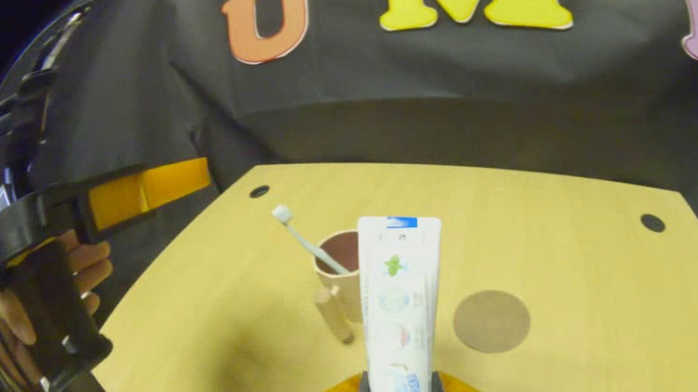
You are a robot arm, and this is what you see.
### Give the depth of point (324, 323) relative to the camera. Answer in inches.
13.6

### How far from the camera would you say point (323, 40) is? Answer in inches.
23.6

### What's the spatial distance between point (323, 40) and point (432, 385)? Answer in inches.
27.9

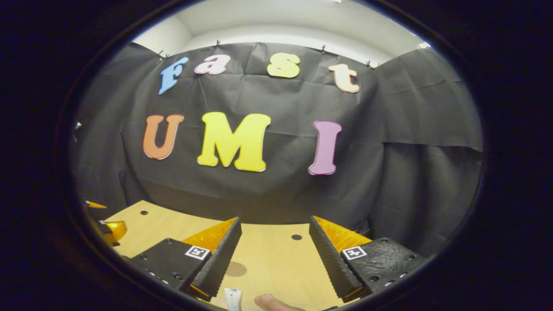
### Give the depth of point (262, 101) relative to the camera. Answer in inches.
26.3

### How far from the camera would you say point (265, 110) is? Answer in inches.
26.4

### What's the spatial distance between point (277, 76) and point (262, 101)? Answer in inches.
8.3

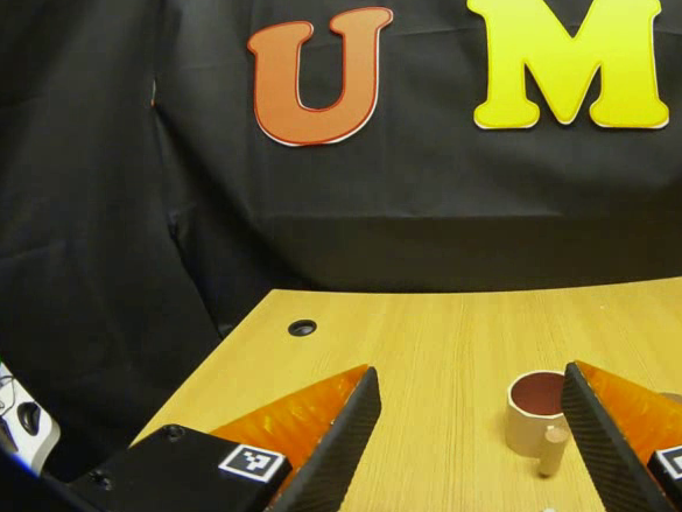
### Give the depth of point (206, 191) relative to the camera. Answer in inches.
30.3

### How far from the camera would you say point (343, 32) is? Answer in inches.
22.8

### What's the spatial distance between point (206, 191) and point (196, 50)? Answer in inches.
13.9

